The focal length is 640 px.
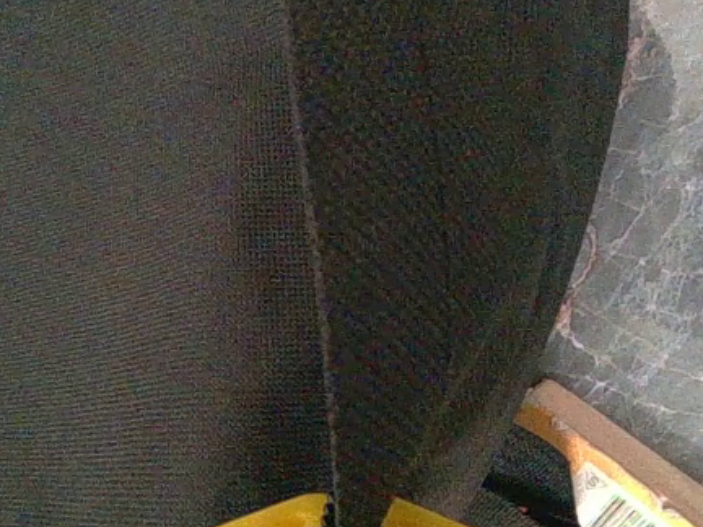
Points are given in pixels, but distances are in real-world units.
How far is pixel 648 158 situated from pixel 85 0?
157 mm

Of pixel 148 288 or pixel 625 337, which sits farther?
pixel 625 337

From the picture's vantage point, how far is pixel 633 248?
186 mm

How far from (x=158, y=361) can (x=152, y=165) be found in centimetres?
4.7

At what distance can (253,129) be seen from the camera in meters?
0.135

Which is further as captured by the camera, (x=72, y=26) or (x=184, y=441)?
(x=72, y=26)

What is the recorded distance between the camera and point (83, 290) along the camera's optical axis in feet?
0.523

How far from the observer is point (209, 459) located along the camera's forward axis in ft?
0.423

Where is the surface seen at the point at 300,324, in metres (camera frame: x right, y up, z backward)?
(-0.010, -0.012, -0.121)

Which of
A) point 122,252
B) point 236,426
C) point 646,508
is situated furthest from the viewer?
point 646,508

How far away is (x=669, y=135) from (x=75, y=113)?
0.161 meters

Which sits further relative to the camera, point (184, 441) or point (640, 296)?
point (640, 296)

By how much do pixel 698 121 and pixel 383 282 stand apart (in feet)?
0.474

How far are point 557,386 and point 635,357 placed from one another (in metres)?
0.025

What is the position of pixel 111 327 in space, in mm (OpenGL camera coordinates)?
(-57, -15, -151)

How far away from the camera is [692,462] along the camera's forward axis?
18.8 cm

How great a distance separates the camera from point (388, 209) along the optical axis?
68 mm

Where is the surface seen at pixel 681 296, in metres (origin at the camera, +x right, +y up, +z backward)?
(0.095, -0.010, -0.182)

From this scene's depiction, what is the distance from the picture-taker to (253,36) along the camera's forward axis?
138 millimetres

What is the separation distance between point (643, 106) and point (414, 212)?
13.8cm

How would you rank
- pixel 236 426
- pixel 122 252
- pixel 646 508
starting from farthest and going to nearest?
pixel 646 508, pixel 122 252, pixel 236 426

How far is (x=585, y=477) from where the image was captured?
0.183 meters

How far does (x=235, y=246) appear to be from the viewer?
5.19 inches
